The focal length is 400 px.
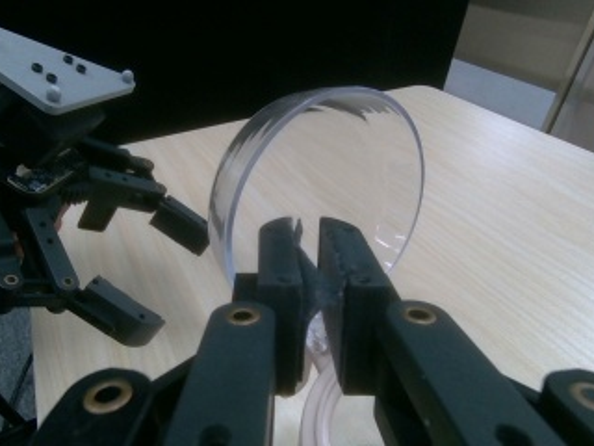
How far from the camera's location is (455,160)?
478 mm

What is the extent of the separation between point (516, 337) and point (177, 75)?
74.8cm

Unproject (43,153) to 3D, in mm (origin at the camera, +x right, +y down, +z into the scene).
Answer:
(-122, -33, 185)

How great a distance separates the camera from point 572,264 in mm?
338

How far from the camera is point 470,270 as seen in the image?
1.077ft

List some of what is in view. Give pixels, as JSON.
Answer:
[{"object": "clear plastic cup", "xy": [322, 177]}]

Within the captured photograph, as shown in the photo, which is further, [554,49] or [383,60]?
[554,49]

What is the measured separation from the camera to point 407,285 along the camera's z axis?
12.20 inches

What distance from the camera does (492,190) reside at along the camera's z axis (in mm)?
426

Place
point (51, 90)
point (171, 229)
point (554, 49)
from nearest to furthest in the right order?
point (51, 90) < point (171, 229) < point (554, 49)

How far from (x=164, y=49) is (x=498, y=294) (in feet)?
2.359

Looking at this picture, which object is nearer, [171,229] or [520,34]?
[171,229]

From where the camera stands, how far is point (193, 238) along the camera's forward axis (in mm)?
264

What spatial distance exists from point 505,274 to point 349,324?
11.61 inches

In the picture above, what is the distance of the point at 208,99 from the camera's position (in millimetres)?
856

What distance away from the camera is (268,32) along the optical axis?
2.811 ft

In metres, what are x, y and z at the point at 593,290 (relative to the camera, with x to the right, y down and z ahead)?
(0.221, 0.051, 0.316)

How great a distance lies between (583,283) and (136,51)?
2.490 feet
